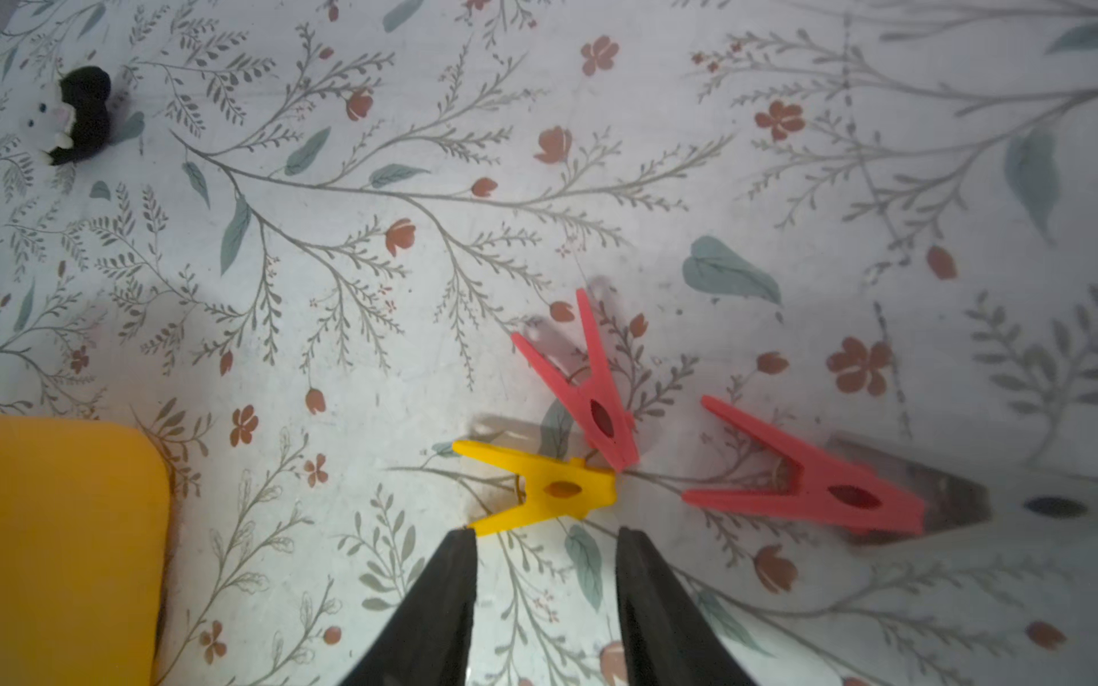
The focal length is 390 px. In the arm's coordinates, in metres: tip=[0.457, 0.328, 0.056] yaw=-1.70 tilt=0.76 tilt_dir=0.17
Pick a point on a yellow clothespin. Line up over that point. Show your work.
Yellow clothespin: at (552, 490)
Spot straight below the gripper: (574, 529)
Error right in the picture ≈ -0.005 m
Error up in the picture ≈ 0.013 m
Picture right, in the arm's axes = (cos(yaw), sin(yaw)) = (cos(-1.70), sin(-1.70)) = (-0.129, -0.992)
Picture up, in the arm's axes = (-sin(yaw), cos(yaw)) = (0.992, -0.129)
Move = error right · picture right + error up · picture up = -0.005 · (-0.129, -0.992) + 0.013 · (0.992, -0.129) = (0.014, 0.003) m
Target = tip + move = (0.457, 0.328) + (0.014, 0.003) = (0.471, 0.331) m
Length of the move = √(0.014² + 0.003²) = 0.014 m
Lined up already (within 0.02 m)? 0.014 < 0.02, so yes
